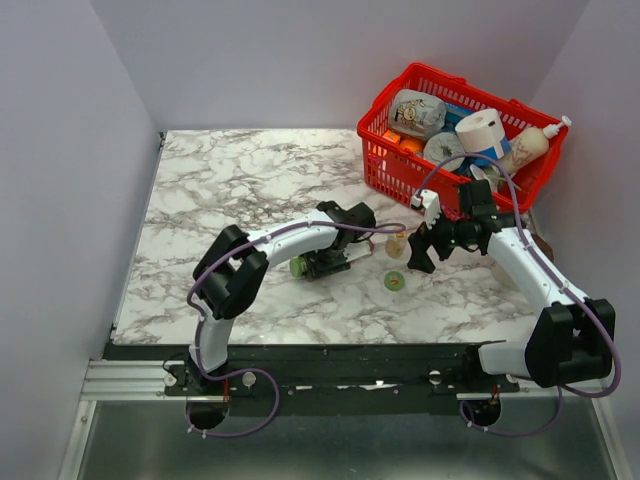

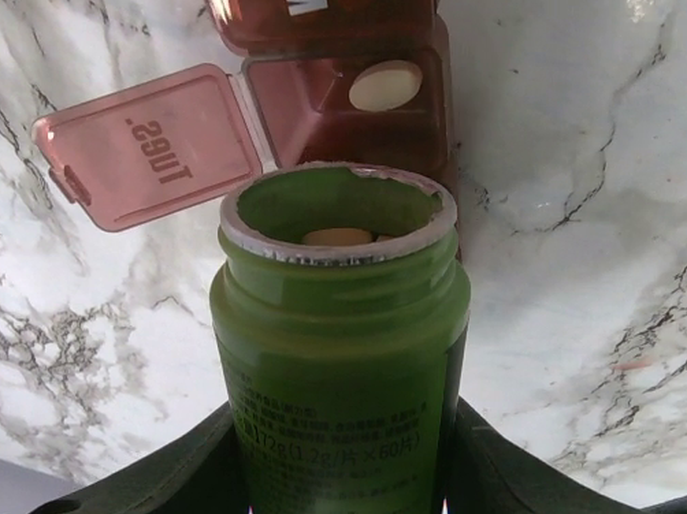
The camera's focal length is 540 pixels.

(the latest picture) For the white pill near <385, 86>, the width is 1.0cm.
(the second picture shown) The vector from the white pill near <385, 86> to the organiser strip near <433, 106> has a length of 1.1cm.
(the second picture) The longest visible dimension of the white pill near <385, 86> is 1.5cm.
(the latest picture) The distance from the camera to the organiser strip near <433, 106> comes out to 11.1cm.
